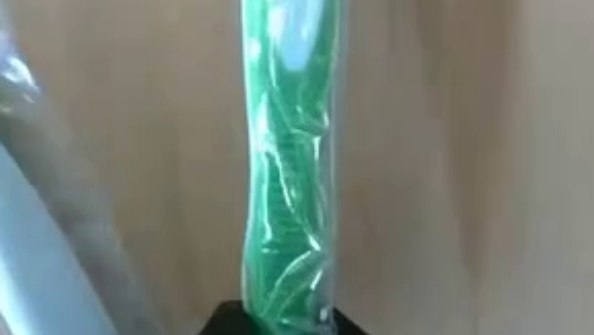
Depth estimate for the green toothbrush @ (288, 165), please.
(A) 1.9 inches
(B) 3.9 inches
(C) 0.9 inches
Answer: B
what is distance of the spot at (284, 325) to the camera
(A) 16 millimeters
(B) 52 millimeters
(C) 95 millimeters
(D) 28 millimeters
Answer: C
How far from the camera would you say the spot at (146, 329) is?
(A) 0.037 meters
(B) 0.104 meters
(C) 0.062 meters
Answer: B
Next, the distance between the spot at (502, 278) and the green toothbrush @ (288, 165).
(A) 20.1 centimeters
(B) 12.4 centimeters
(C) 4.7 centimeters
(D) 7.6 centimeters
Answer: C
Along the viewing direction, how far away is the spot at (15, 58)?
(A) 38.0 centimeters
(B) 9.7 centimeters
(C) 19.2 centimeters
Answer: B
